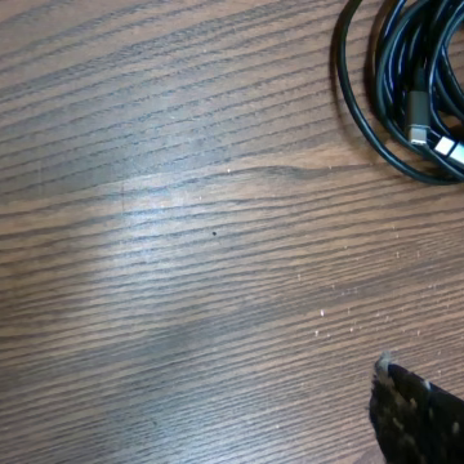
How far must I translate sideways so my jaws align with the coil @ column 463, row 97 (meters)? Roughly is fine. Approximately 0.14 meters right.
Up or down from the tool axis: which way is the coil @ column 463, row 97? It's up in the gripper's frame.
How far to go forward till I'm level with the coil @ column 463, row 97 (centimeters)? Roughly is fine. Estimated 14 centimeters.
